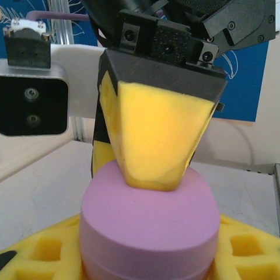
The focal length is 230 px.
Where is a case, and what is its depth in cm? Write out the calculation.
Location: (150, 215)
Edge pixels: (80, 220), (219, 220)
Size in pixels = 219 - 80 = 139 px
Physical size ≈ 3.7 cm
Distance = focal length · physical size / size in pixels = 230 · 3.7 / 139 = 6.1 cm
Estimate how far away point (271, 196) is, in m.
0.555
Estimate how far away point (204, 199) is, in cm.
6.9
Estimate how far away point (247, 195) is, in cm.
56.3
